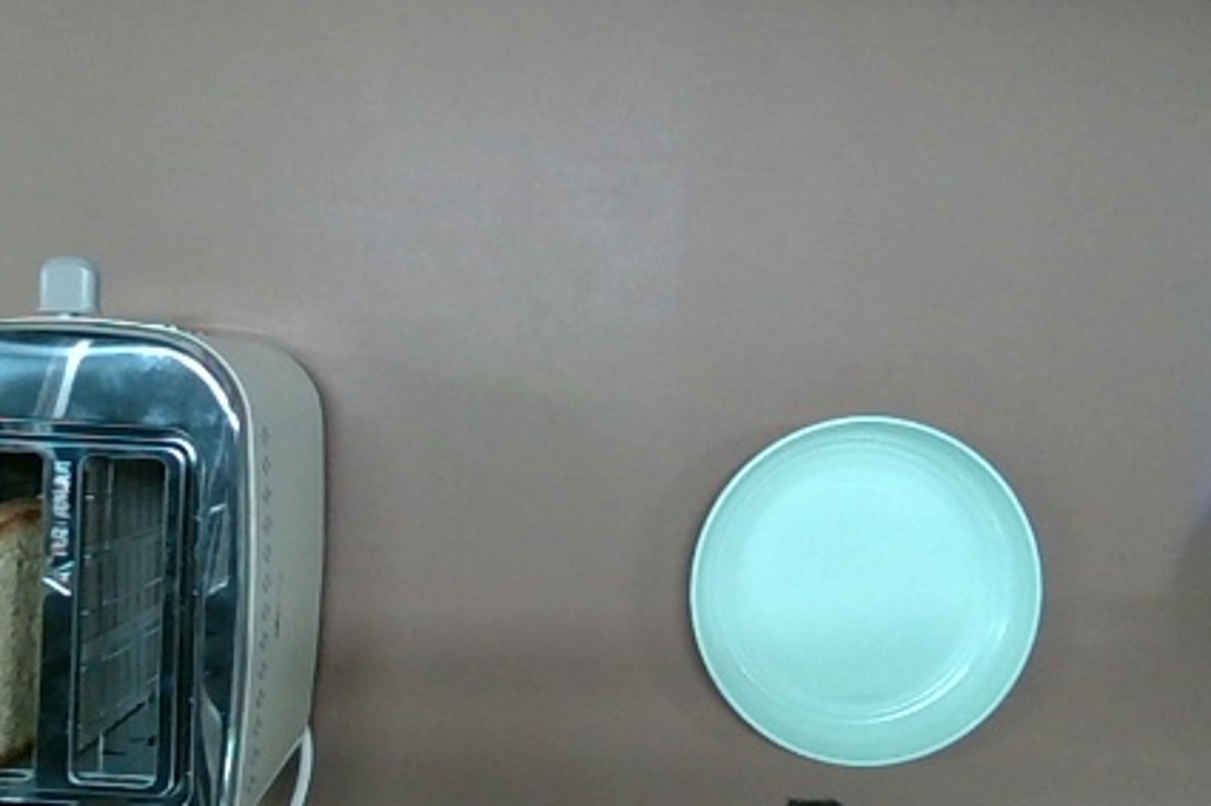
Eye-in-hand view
**If the camera stays put, does the toaster seen at (166, 442) need to go right or left to end up horizontally centred?**
Right

**Going by the image alone, is the mint-green plate seen at (861, 579) on the right or the left of the toaster seen at (166, 442)?**
Right

**If the toaster seen at (166, 442) were slid to the mint-green plate seen at (861, 579), which way would it move in the image, down or up?**
Down

**Does the mint-green plate seen at (861, 579) measure under 10 cm across? (yes/no)**
No

